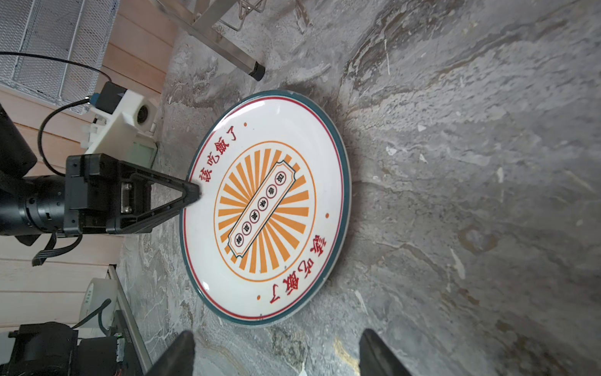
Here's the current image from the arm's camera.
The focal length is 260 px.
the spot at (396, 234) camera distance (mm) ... 150
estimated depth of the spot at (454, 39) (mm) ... 155
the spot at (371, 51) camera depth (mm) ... 193
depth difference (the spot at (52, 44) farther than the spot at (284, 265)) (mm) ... 260
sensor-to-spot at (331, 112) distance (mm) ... 207
